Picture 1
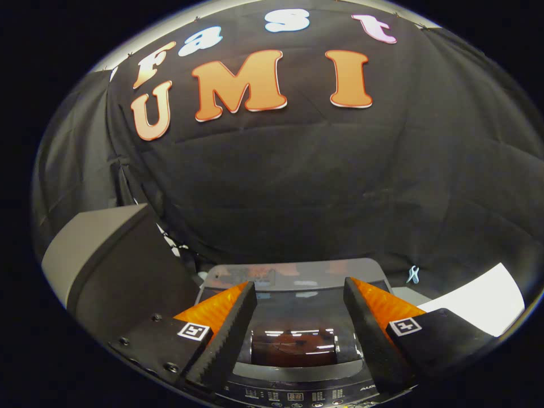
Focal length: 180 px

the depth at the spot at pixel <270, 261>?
about 106.1 centimeters
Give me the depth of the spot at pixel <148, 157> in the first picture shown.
about 80.5 centimeters
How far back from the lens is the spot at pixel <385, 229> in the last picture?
about 80.3 centimeters
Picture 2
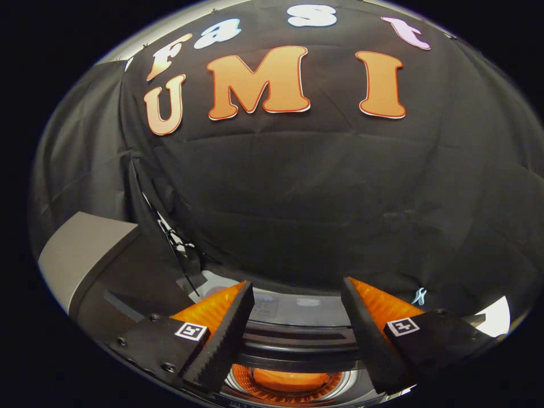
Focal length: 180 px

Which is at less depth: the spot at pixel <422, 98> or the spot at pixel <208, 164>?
the spot at pixel <422, 98>
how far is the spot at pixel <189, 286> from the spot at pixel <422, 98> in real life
about 179.9 centimeters
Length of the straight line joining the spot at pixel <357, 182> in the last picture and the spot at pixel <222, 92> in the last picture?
about 65.0 centimeters
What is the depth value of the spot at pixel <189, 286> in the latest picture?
about 113.2 centimeters
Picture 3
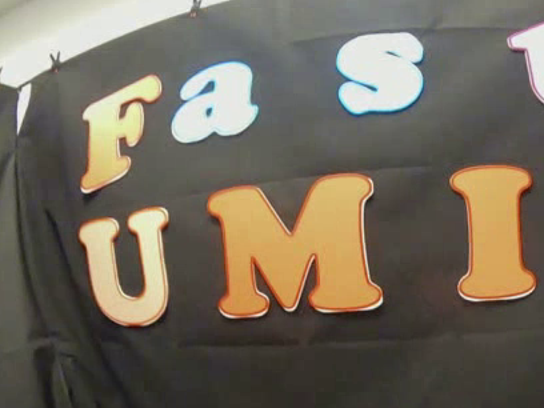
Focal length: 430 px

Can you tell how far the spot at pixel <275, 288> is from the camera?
about 93.3 centimeters
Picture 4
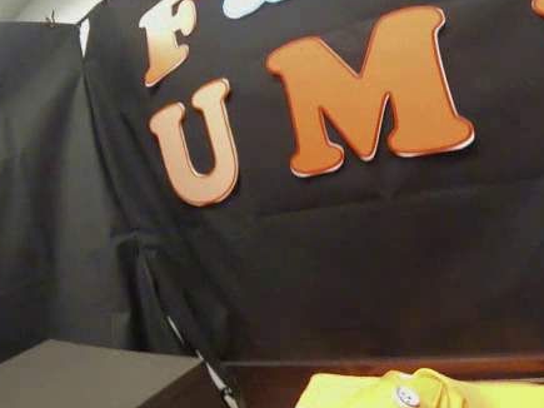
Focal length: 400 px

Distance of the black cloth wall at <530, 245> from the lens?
about 60.4 centimeters
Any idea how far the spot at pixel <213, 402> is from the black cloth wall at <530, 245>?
about 59.7 centimeters
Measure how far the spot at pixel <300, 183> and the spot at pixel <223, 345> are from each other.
about 65.7 centimeters
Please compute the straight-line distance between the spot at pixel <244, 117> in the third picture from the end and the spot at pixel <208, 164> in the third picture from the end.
about 27.9 centimeters
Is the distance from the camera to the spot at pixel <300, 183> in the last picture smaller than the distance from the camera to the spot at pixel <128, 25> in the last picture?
yes
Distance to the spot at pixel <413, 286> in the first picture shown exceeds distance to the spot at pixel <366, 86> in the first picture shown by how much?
about 37.1 centimeters
